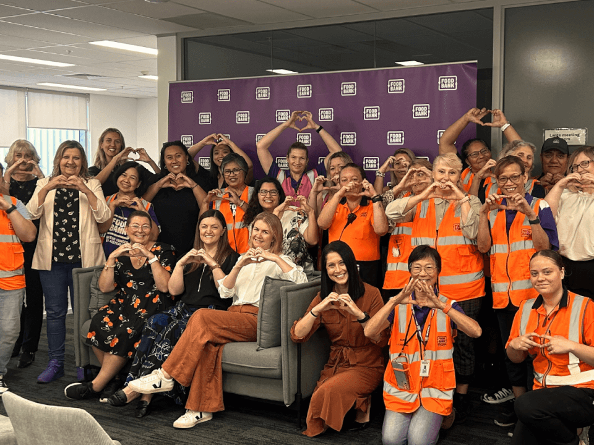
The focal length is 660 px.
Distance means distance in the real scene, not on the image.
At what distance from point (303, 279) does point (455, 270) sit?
3.08ft

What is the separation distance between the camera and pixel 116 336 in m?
4.34

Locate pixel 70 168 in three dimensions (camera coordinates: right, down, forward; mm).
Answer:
(-1575, -380, 4848)

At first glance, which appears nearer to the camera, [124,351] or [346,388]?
[346,388]

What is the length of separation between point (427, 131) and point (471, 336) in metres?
2.30

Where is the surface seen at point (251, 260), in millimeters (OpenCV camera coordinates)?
(-265, 226, 3985)

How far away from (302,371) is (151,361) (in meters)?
0.94

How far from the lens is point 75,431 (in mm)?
1807

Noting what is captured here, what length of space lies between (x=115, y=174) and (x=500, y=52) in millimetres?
3133

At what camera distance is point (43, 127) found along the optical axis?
14.4 metres

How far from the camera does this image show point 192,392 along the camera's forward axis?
12.8ft

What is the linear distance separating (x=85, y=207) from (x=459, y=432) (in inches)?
117

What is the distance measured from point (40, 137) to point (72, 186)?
10.6 m

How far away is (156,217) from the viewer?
16.9 feet

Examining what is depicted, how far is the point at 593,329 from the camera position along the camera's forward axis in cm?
287

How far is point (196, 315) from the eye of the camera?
156 inches

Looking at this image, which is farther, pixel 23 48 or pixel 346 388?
pixel 23 48

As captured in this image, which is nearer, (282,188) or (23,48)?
(282,188)

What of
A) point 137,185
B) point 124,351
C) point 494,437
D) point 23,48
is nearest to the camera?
point 494,437

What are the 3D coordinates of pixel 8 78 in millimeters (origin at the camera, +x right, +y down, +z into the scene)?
(-4988, -2510, 12159)

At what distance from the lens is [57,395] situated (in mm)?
4511

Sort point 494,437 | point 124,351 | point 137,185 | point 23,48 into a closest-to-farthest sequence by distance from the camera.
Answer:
point 494,437
point 124,351
point 137,185
point 23,48

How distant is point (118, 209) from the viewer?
5067 mm
